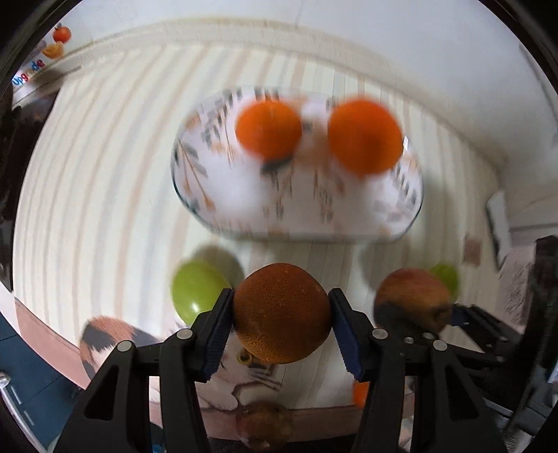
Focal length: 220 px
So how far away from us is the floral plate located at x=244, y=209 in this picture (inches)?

7.8 inches

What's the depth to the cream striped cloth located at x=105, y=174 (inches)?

7.2 inches

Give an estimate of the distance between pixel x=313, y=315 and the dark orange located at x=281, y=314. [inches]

0.6 inches

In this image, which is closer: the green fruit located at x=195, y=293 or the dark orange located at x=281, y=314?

the dark orange

